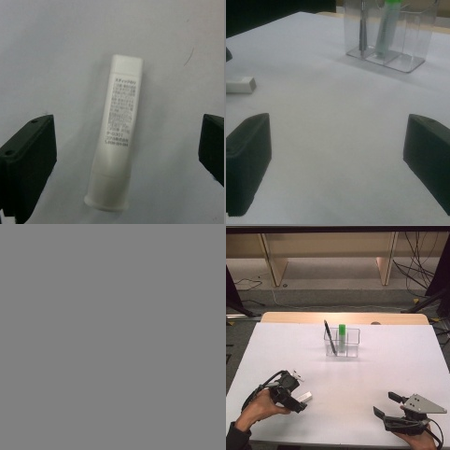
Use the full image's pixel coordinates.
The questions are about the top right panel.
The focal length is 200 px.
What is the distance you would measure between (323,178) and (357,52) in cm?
24.3

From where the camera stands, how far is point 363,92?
11.19 inches

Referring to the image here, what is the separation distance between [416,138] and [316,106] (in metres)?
0.184

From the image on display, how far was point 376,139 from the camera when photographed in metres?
0.219

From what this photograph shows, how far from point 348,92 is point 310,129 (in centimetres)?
8.4

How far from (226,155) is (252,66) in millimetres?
345

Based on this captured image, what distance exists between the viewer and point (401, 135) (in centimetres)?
22.1

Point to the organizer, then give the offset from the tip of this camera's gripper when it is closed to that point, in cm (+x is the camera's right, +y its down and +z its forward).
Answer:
(410, 37), offset (9.8, -10.6, 16.9)

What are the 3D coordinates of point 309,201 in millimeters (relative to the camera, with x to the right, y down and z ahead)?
(-24, 75, 169)

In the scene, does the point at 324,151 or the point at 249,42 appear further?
the point at 249,42

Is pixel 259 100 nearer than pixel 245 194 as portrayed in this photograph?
No

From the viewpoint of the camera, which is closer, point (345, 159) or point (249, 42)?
point (345, 159)

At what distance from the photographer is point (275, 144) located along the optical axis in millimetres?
219

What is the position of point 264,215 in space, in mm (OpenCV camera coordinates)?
(-60, 84, 160)

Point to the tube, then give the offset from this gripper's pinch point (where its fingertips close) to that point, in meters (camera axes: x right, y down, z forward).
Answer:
(385,32), offset (0.071, -0.122, 0.188)

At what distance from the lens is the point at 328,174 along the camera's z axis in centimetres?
18.8

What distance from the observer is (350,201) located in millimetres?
169

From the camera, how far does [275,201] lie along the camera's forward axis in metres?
0.170

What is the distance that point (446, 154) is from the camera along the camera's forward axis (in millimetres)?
77
